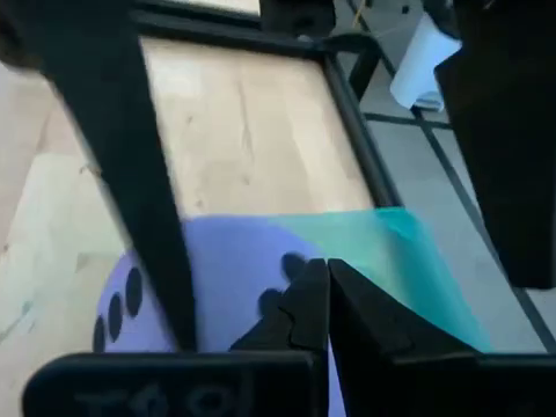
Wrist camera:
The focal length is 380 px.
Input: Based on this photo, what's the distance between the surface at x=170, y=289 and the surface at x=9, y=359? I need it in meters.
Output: Roughly 0.210 m.
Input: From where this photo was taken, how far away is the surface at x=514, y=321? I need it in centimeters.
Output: Roughly 139.8 cm.
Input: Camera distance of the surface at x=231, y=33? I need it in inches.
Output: Roughly 19.6 in.
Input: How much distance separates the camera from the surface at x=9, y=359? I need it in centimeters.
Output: Roughly 21.7 cm.
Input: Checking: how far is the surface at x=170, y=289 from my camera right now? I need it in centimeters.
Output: Roughly 7.2 cm.
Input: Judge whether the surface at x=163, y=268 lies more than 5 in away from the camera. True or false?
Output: False.
